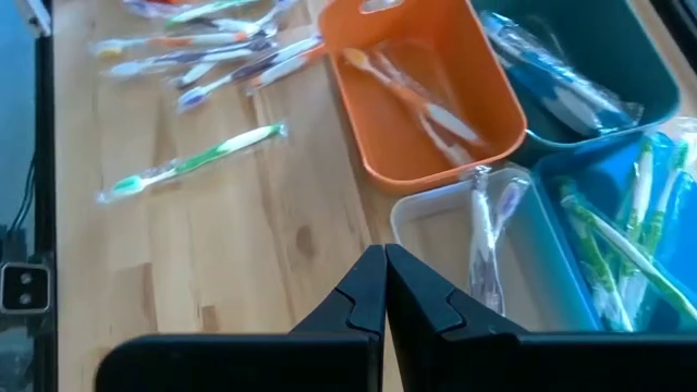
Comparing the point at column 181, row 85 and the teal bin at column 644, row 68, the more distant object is the point at column 181, row 85.
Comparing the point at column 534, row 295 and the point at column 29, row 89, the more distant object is the point at column 29, row 89.
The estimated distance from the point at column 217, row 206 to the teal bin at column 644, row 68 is 437 millimeters.
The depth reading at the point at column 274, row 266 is 350 millimeters.
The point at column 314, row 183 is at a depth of 374 millimeters.
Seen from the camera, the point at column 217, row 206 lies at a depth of 368 millimeters.
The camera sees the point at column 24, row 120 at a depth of 401 millimeters.
